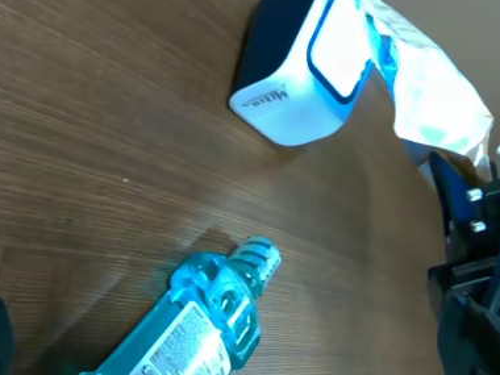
How far forward, along the gripper's axis, is the blue mouthwash bottle at column 192, row 341 from the tips of the jaws? Answer in mm. Reply in plain English.
=> 98 mm along the approach axis.
How far forward, along the gripper's axis, is the plastic packet at column 444, row 117 from the tips of the jaws? Answer in mm. Reply in plain English.
=> 121 mm along the approach axis.
How much do the fingers need to go left or right to get in line with the blue mouthwash bottle at column 192, row 341? Answer in mm. Reply in plain English.
=> 18 mm to the left or so.
From the wrist camera view, is the plastic packet at column 444, row 117 on the gripper's left side? Return a boolean.
=> false
